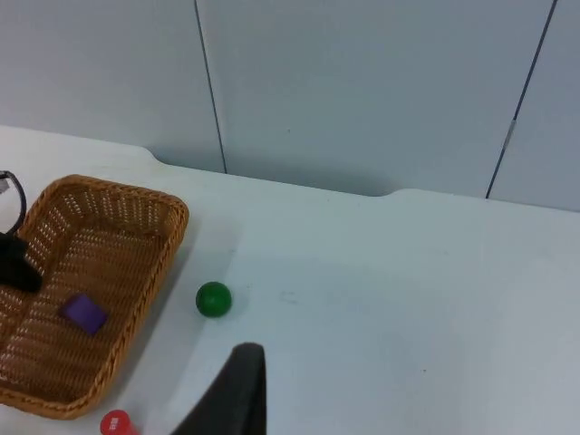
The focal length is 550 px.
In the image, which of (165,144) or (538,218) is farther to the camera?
(165,144)

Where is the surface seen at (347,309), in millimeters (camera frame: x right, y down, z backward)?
(73, 96, -691)

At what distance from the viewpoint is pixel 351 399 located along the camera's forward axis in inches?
24.28

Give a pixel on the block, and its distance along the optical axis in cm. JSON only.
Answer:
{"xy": [84, 313], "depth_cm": 65.9}

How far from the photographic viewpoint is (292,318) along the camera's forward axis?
2.247ft

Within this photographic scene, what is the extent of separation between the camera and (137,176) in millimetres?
857

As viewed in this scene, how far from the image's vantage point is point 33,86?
860mm

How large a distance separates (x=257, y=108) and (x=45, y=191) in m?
0.306

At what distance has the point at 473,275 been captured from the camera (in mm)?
718

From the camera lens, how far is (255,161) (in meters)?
0.868

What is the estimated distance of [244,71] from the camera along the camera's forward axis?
73.5cm

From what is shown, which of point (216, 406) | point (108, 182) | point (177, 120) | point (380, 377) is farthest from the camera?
point (177, 120)

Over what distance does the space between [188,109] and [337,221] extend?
0.275 meters

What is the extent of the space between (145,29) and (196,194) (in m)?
0.237

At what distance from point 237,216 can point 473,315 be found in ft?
1.134

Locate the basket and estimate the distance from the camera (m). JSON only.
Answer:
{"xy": [137, 273], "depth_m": 0.731}

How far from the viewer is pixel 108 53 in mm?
773

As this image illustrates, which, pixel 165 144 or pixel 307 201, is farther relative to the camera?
pixel 165 144

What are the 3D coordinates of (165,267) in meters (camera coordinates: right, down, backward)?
(-0.149, 0.042, -0.667)
